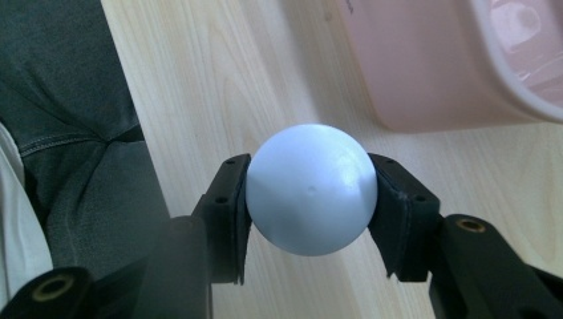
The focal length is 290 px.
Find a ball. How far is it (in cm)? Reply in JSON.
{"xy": [311, 177], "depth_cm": 8.4}
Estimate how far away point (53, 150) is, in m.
0.291
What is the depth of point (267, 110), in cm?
20.5
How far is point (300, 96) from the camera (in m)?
0.203
